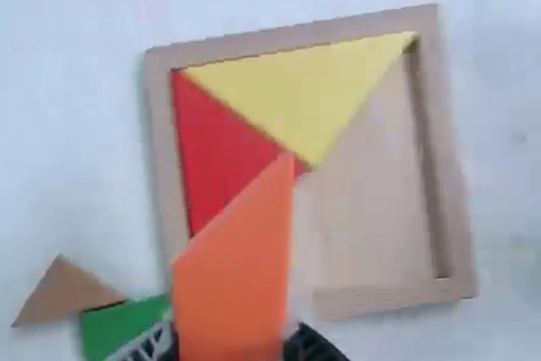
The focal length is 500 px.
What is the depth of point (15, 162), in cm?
21.4
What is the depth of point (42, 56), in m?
0.215
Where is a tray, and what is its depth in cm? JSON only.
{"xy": [450, 206], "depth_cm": 20.1}
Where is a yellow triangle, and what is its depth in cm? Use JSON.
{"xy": [307, 81], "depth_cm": 20.4}
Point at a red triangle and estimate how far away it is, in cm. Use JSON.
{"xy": [219, 159], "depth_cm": 20.3}
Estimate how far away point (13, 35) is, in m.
0.216
